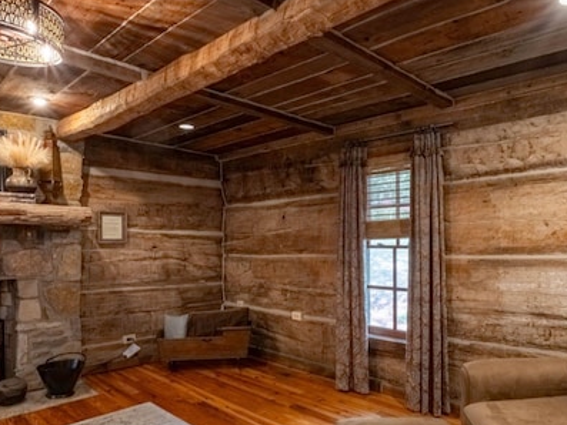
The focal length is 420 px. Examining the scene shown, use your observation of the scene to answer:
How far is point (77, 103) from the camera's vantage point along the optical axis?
3.82 metres

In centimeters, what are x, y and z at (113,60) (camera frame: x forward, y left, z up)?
(292, 105, 95)

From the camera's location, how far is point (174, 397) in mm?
3719

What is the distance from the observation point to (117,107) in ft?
11.1

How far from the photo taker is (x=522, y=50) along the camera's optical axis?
2425 millimetres

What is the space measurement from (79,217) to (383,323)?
2966mm

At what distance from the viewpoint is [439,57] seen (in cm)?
258

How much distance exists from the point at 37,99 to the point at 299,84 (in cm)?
216

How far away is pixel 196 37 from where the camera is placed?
8.26 ft

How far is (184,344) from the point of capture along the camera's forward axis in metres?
4.47

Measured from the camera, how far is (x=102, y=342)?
458 centimetres

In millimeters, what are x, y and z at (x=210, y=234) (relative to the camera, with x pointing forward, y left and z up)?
(5429, 883, -298)

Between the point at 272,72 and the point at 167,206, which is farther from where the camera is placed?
the point at 167,206

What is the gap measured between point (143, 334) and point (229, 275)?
1.18 m

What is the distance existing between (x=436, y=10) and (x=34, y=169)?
11.7 ft

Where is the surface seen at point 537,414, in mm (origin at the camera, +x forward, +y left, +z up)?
(1869, -1285, -1024)

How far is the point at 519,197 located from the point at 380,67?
1.37m

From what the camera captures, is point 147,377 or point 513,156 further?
point 147,377

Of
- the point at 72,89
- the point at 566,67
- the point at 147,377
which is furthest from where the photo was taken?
the point at 147,377

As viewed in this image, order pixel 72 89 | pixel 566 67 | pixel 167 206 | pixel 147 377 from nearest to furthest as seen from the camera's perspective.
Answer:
pixel 566 67
pixel 72 89
pixel 147 377
pixel 167 206

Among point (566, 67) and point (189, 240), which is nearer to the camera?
point (566, 67)

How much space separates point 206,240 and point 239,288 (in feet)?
2.42

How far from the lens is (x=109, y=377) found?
4391 mm
